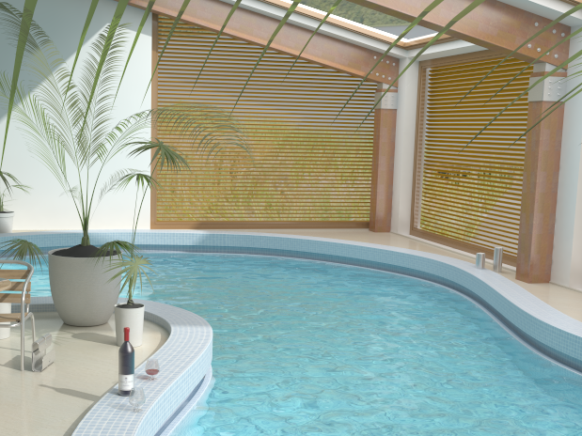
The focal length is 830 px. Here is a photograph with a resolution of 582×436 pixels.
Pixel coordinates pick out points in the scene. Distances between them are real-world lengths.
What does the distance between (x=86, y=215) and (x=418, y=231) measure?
8.24 meters

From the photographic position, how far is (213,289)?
10556 millimetres

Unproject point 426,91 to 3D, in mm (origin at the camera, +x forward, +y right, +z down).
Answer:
(14712, 2333, -2180)

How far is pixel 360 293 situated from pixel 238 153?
39.1 ft

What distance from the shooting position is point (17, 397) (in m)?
5.33

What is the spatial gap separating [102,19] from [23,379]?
9177 millimetres

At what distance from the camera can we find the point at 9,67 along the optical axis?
13359 millimetres

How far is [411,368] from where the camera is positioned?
731cm

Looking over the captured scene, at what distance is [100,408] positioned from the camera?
496 centimetres

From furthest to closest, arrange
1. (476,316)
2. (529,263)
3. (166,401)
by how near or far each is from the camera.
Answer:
(529,263) > (476,316) > (166,401)

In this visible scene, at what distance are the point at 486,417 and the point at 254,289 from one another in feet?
16.2

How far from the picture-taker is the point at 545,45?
10.0 meters

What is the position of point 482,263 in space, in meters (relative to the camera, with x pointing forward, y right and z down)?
(10.83, 2.45, 0.59)

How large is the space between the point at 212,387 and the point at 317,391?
83 cm

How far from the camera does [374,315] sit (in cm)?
941

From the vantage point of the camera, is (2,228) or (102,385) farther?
(2,228)

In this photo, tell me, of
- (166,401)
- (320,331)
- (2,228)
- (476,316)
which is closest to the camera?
(166,401)

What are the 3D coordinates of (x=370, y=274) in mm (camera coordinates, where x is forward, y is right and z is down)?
(12106, 1150, 826)

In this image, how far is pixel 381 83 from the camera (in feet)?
48.9

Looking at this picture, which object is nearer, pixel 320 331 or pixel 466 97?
pixel 320 331

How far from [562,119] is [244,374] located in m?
5.47

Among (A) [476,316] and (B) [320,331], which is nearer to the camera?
(B) [320,331]

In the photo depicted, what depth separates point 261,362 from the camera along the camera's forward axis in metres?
7.32
